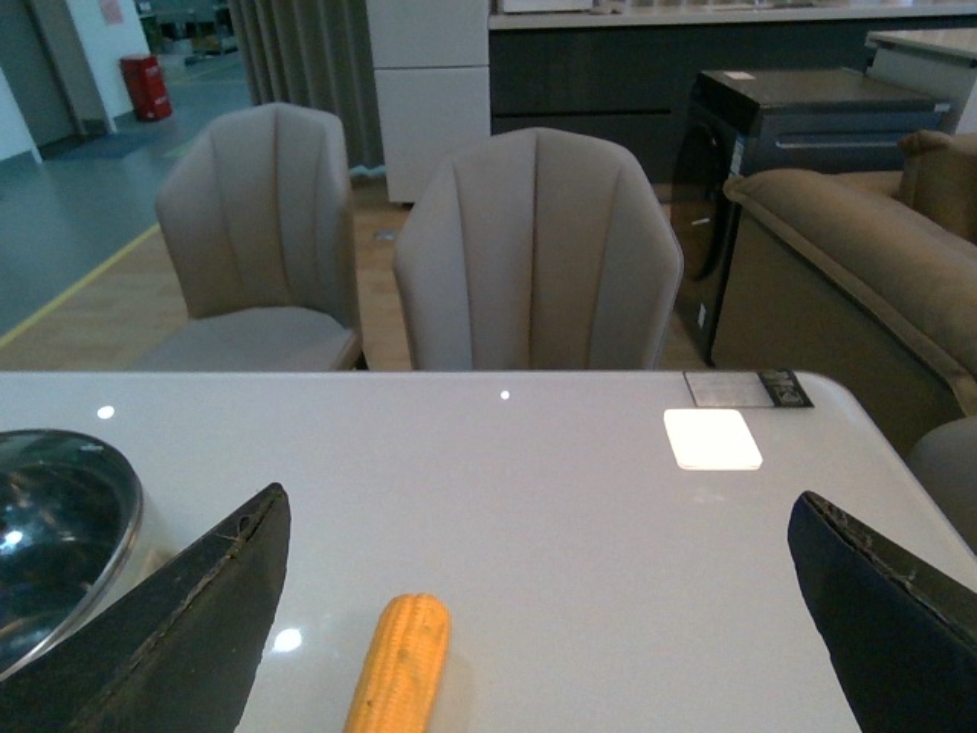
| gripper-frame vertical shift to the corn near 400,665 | Down 0.28 metres. |
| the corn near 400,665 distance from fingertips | 0.33 metres. |
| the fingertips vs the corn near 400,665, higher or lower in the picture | Higher. |
